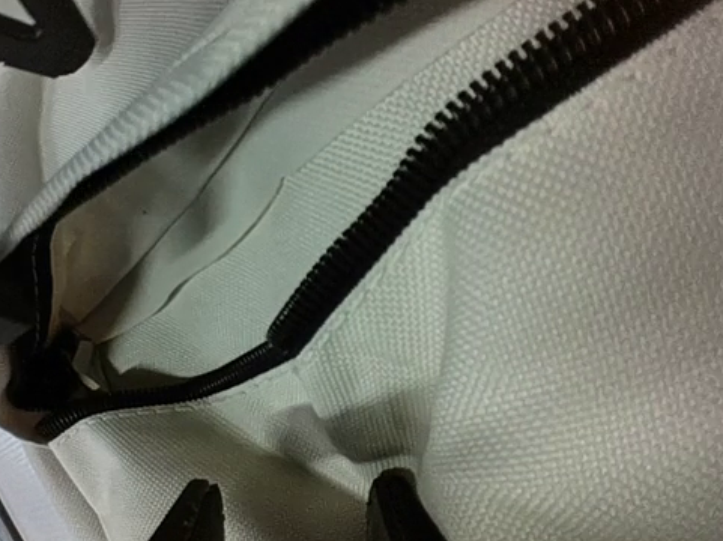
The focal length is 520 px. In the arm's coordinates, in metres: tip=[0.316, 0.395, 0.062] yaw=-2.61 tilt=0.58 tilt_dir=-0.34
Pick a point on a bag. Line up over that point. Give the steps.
Bag: pixel (483, 364)
Going straight down, the gripper lands at: (338, 464)
Offset right in the picture ≈ 0.030 m
Offset up in the picture ≈ 0.032 m
Picture right, in the arm's axes = (cos(yaw), sin(yaw)) = (cos(-2.61), sin(-2.61)) = (-0.862, -0.507)
Picture up, in the arm's axes = (-sin(yaw), cos(yaw)) = (0.507, -0.862)
Move = offset right × picture right + offset up × picture up = 0.030 × (-0.862, -0.507) + 0.032 × (0.507, -0.862) = (-0.010, -0.043) m
Target = tip + move = (0.316, 0.395) + (-0.010, -0.043) = (0.306, 0.352) m
Length of the move = √((-0.010)² + (-0.043)²) = 0.044 m
Lined up before moving (within 0.02 m)? 0.044 ≥ 0.02, so no
